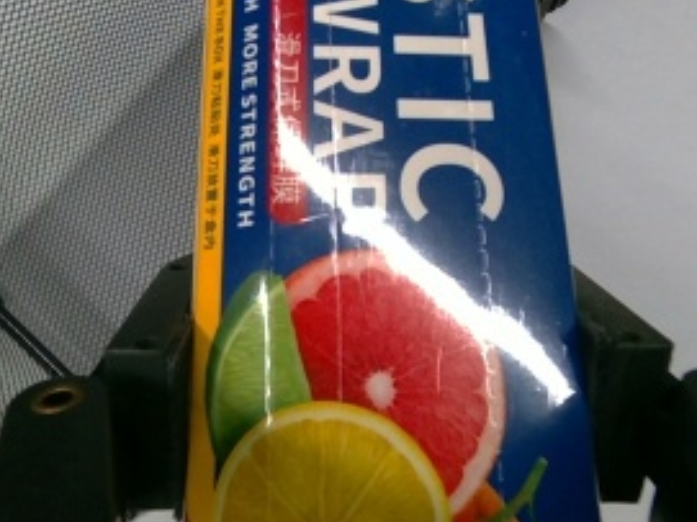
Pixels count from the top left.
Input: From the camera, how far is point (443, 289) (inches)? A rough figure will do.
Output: 3
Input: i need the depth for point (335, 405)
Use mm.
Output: 63
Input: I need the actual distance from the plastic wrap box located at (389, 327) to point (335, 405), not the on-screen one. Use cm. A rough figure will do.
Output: 1
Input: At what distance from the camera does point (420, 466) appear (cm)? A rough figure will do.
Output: 6
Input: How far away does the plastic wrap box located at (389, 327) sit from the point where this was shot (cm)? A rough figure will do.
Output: 7
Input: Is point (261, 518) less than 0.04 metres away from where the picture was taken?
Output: No.
